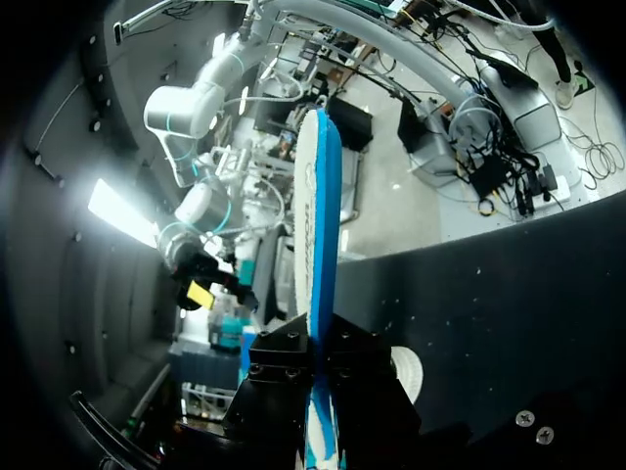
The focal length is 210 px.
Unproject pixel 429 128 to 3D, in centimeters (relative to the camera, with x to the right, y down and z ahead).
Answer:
(52.6, -53.5, 77.8)

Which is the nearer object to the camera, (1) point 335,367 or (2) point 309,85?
(1) point 335,367

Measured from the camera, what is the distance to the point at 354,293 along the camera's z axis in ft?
1.21

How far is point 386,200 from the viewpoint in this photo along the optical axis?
1543 millimetres

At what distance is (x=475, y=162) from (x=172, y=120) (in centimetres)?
112.1

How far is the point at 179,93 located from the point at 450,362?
0.68 meters

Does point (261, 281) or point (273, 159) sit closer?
point (261, 281)

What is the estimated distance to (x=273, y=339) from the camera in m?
0.08

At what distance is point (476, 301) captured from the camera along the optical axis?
0.16m

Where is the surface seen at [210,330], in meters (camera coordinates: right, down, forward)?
(-1.044, 0.856, 1.658)

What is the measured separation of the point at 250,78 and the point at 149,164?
13.348ft

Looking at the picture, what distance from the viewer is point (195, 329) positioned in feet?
14.84

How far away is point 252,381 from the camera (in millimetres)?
64

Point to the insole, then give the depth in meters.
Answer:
(319, 225), 0.078 meters

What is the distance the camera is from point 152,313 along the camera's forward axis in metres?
3.72

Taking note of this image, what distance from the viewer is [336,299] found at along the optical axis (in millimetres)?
426

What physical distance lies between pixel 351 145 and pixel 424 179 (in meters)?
1.39

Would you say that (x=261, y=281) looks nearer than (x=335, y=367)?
No
